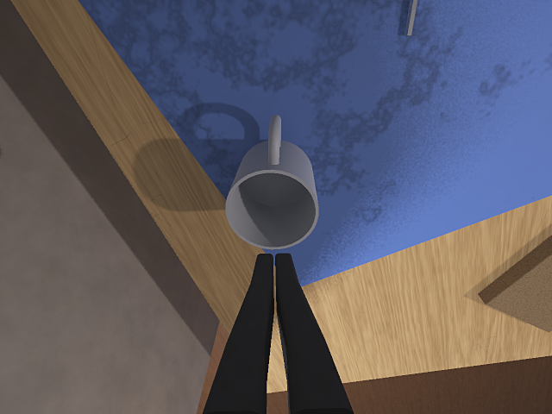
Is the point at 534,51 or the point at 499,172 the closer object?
the point at 534,51

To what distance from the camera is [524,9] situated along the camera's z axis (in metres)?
0.25

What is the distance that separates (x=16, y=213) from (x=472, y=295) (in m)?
0.64

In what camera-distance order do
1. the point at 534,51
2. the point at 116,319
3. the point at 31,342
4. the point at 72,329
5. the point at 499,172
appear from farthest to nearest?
the point at 116,319 → the point at 72,329 → the point at 31,342 → the point at 499,172 → the point at 534,51

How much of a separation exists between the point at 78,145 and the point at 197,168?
1.001ft

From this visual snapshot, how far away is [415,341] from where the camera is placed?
482mm

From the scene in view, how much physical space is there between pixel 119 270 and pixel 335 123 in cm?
45.2

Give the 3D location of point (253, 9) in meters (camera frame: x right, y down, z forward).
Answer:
(-0.021, -0.178, 0.256)

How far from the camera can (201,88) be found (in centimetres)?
29.2

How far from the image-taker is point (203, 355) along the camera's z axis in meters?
0.70

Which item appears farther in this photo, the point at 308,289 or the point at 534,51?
the point at 308,289

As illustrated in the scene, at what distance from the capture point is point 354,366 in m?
0.53

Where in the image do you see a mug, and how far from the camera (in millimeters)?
[272, 196], 348 millimeters

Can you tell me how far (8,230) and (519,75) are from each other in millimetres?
598

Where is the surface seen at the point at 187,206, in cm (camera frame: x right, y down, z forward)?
(-11.3, -0.1, 36.6)

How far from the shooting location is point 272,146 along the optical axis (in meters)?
0.24

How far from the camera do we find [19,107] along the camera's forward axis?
0.41 m

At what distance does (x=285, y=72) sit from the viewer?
0.28m
